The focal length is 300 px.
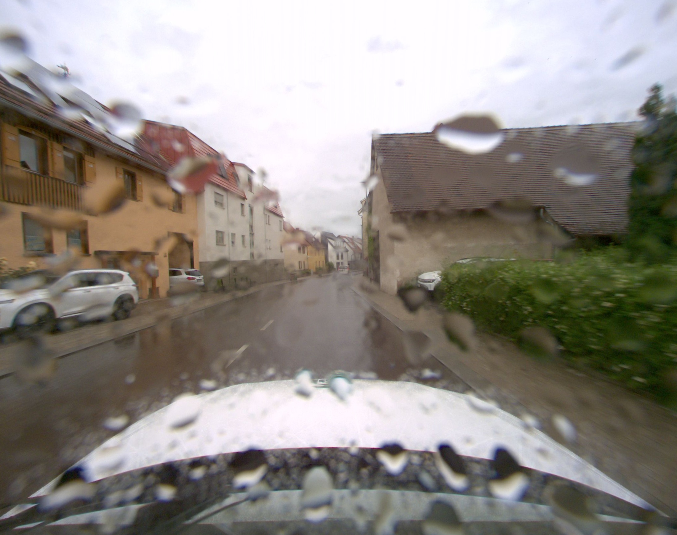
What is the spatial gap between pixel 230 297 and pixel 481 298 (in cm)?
1435

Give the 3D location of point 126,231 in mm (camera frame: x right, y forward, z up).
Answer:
(-10111, 13618, 1704)

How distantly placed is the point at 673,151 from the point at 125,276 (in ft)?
44.6

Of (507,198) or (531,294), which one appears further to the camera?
(507,198)

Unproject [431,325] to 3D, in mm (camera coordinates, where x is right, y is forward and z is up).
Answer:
(2282, 7555, -1410)

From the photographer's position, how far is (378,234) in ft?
65.1

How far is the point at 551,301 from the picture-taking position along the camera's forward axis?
14.5 ft

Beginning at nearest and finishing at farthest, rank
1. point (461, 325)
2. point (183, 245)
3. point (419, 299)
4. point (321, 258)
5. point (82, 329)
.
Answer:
point (461, 325)
point (82, 329)
point (419, 299)
point (183, 245)
point (321, 258)

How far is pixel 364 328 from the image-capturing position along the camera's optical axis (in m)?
7.65

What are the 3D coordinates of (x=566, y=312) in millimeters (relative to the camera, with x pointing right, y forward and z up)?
(2998, 4156, -581)

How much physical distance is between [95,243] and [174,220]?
601 cm

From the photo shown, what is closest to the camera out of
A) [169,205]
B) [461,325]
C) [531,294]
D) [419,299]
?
[531,294]

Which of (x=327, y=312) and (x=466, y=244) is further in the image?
(x=466, y=244)

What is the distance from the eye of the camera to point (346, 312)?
34.0 feet

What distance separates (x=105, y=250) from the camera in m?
12.3

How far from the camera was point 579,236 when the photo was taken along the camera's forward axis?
12.5m

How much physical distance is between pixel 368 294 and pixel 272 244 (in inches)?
870

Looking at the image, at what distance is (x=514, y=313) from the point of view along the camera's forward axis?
5439 millimetres

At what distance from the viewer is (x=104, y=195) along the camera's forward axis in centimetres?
1230

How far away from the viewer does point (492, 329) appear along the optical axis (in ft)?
21.2

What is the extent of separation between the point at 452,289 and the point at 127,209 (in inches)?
575

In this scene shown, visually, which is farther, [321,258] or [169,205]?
[321,258]

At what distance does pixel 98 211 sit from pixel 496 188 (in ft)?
59.7
